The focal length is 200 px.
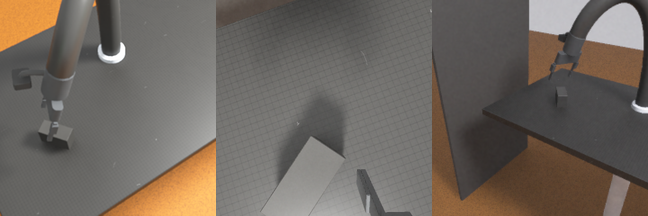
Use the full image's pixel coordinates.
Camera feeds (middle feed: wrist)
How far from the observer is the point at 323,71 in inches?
10.88

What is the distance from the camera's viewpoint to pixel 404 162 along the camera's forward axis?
25.1cm

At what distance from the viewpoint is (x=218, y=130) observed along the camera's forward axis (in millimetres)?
269

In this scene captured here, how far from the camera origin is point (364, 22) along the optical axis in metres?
0.28

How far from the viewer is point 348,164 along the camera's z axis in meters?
0.25

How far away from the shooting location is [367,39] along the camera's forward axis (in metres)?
0.28

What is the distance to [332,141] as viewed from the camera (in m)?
0.26

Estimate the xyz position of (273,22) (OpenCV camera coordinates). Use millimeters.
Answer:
(-70, -119, 292)

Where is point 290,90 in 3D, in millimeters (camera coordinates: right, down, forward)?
(-45, -23, 274)

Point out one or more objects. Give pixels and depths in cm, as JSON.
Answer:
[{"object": "block", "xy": [303, 185], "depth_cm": 19.5}]

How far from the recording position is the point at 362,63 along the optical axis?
276 millimetres
